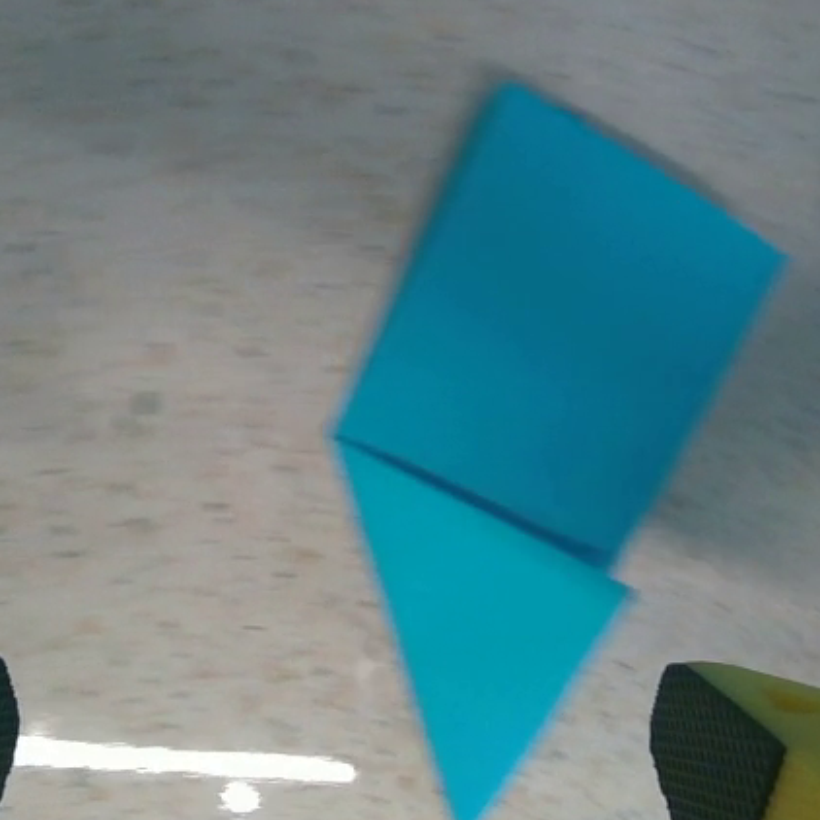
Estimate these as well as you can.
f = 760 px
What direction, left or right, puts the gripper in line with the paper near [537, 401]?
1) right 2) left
1)
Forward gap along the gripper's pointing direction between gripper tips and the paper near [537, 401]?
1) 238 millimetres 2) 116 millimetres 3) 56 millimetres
2)
